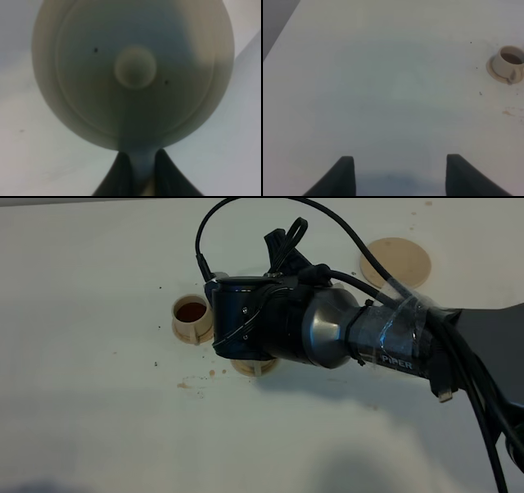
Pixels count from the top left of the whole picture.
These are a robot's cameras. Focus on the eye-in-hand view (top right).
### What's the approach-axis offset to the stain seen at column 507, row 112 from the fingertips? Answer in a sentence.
Along where the gripper points, the separation between its tips and the stain seen at column 507, row 112 is 0.191 metres.

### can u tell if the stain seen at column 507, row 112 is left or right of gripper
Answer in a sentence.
To grasp the stain seen at column 507, row 112, the jaws have to slide right.

